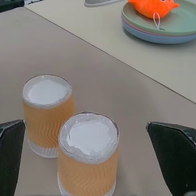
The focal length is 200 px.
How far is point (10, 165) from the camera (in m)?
0.077
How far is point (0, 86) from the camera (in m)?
0.346
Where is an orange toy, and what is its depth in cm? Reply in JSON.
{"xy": [152, 4], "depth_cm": 44.7}
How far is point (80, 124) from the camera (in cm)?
18.0
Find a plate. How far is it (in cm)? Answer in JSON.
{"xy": [168, 24], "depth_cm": 45.7}
